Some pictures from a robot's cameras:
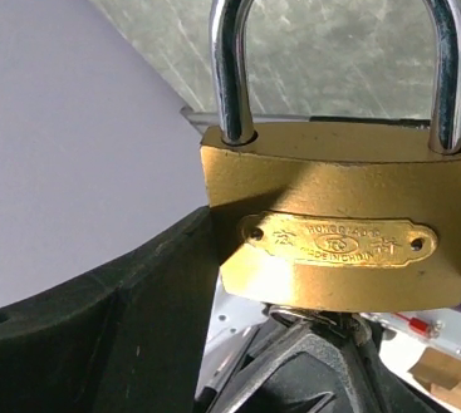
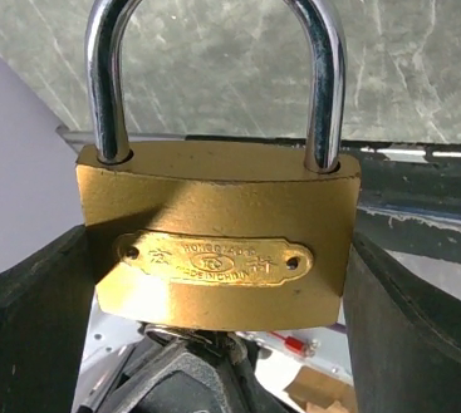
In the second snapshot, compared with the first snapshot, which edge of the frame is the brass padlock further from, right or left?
Right.
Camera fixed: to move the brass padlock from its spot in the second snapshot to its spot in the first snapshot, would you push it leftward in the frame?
No.
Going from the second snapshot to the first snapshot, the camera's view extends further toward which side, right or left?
Left.
